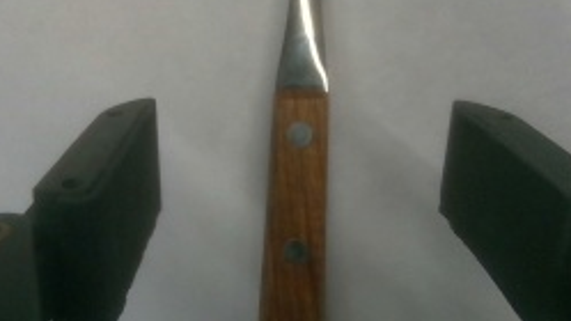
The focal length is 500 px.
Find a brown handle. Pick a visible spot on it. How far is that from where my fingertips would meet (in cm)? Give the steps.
Where the fingertips would meet: at (295, 127), depth ≈ 11.2 cm
Brown handle: at (292, 287), depth ≈ 12.0 cm
Ahead = object depth - fingertip depth = 12.0 - 11.2 = 0.8 cm
Right of the fingertips ≈ 0.0 cm
Down from the fingertips ≈ 3.9 cm
Total distance = √(ahead² + right² + down²) = √(0.8² + 0.0² + 3.9²) = 4.0 cm
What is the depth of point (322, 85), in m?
0.130
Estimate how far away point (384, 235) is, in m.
0.126
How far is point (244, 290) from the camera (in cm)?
12.8
